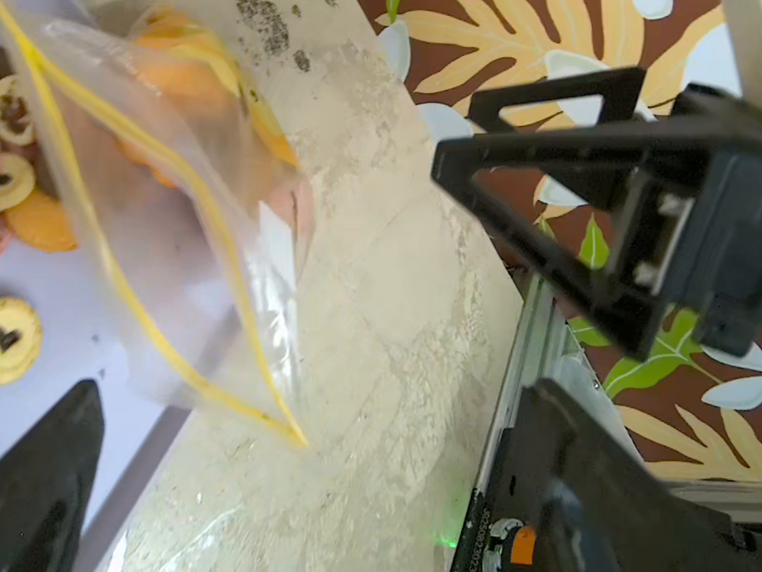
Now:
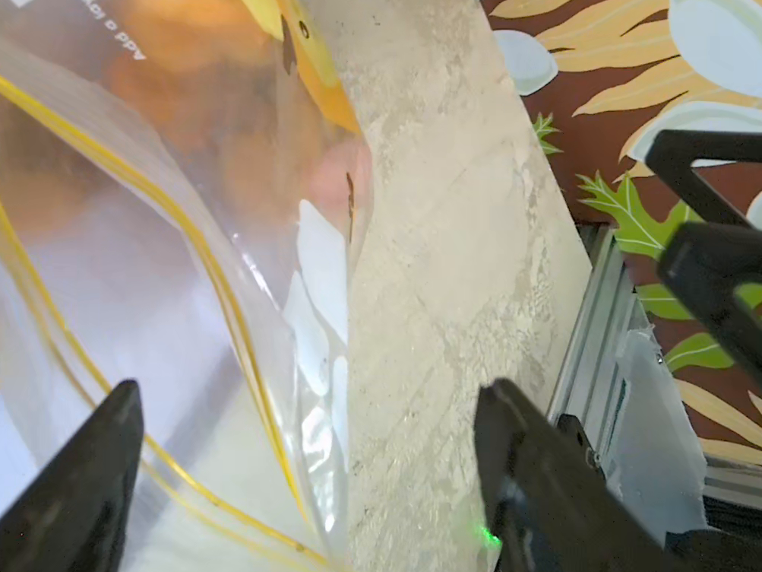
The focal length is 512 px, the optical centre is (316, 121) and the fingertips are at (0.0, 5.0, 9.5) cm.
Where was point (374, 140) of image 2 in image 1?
[318, 187]
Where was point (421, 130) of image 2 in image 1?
[357, 180]
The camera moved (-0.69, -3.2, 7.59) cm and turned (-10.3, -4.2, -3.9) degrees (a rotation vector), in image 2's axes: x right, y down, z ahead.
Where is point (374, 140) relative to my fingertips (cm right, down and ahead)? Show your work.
In image 1: (318, 187)
Lens distortion: small, but non-square pixels can throw off triangulation
Depth: about 31.4 cm
Right of the camera = (x - centre x) * depth / focal length = (374 - 316) * 31.4 / 512 = 3.6 cm
Down from the camera = (y - centre y) * depth / focal length = (140 - 121) * 31.4 / 512 = 1.2 cm
Offset = (right, down, depth) - fingertips = (3.6, 1.2, 31.4) - (0.0, 5.0, 9.5) = (3.6, -3.8, 21.9) cm
Between the fingers? no
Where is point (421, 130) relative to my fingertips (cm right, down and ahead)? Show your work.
In image 1: (357, 180)
Lens distortion: small, but non-square pixels can throw off triangulation
Depth: about 35.0 cm
Right of the camera = (x - centre x) * depth / focal length = (421 - 316) * 35.0 / 512 = 7.2 cm
Down from the camera = (y - centre y) * depth / focal length = (130 - 121) * 35.0 / 512 = 0.6 cm
Offset = (right, down, depth) - fingertips = (7.2, 0.6, 35.0) - (0.0, 5.0, 9.5) = (7.2, -4.4, 25.5) cm
Between the fingers? no
